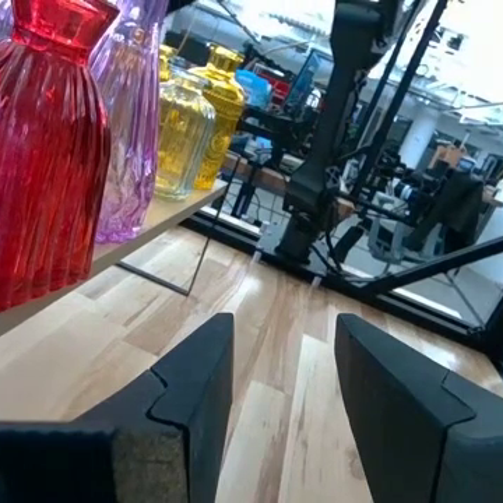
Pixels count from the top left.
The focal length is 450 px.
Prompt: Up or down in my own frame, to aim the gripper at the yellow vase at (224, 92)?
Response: Up

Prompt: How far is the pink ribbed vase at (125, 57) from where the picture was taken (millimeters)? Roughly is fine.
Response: 223 millimetres

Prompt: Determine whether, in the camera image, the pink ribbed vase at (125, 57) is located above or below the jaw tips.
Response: Above

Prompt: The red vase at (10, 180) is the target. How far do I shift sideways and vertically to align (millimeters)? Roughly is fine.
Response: Left by 92 millimetres and up by 27 millimetres

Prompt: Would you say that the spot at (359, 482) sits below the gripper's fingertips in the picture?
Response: Yes

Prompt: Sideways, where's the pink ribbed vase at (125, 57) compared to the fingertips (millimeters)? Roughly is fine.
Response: Left by 72 millimetres

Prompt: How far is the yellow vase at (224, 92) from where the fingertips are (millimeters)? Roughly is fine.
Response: 323 millimetres

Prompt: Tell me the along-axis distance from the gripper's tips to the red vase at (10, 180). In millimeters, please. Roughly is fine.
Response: 56 millimetres

